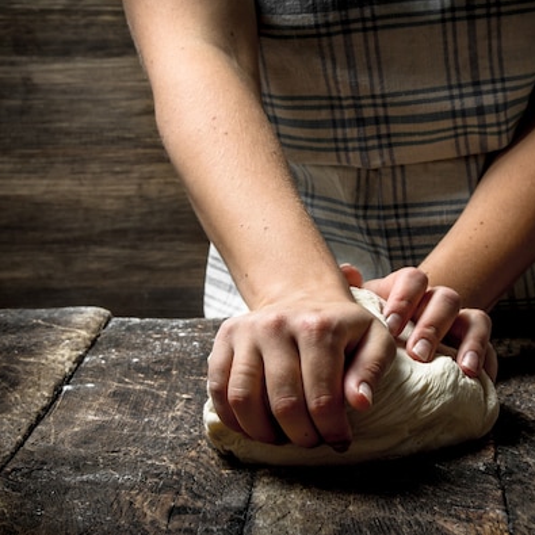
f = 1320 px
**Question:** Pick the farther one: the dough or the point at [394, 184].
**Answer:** The point at [394, 184].

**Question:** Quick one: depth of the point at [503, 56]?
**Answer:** 894 mm.

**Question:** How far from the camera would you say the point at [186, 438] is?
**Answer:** 726 mm.

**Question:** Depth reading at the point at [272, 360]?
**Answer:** 674 mm.

